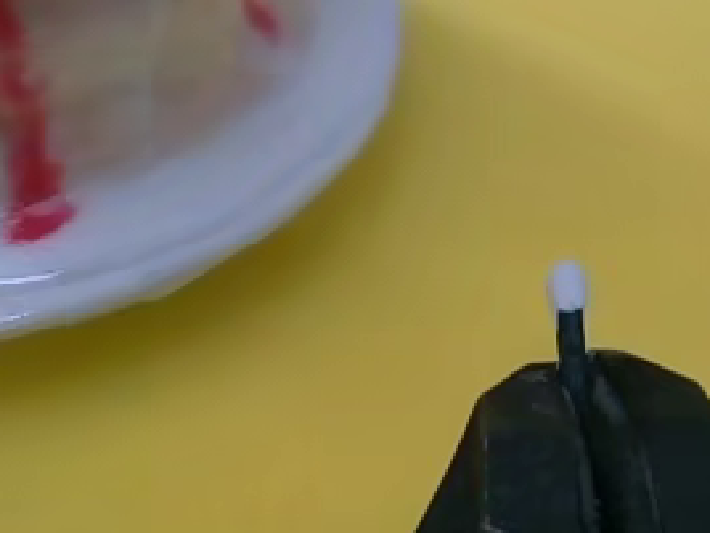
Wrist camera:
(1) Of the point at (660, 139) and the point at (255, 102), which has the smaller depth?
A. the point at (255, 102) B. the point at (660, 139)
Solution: A.
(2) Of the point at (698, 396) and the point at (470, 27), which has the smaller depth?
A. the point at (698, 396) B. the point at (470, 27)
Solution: A.
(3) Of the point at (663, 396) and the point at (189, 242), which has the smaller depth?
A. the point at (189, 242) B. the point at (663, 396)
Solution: B.
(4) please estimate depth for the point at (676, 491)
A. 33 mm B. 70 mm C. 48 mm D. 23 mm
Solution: B.
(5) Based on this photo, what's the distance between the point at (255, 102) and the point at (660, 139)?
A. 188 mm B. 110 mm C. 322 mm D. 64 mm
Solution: D.
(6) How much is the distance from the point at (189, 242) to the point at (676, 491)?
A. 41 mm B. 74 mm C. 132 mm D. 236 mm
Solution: B.
